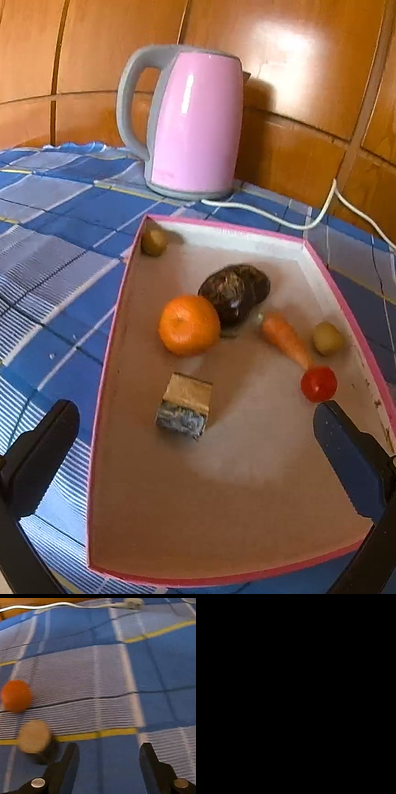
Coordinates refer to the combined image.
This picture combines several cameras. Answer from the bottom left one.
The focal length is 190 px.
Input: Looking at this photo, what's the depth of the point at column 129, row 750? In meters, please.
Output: Around 0.161 meters
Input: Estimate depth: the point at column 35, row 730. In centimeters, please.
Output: Around 16.2 centimeters
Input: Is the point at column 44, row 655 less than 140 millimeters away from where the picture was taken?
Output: Nope
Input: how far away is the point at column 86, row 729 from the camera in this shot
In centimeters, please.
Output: Around 18.5 centimeters
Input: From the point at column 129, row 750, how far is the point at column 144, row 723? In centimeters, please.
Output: Around 3.2 centimeters
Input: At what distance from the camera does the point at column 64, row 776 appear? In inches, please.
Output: Around 3.3 inches
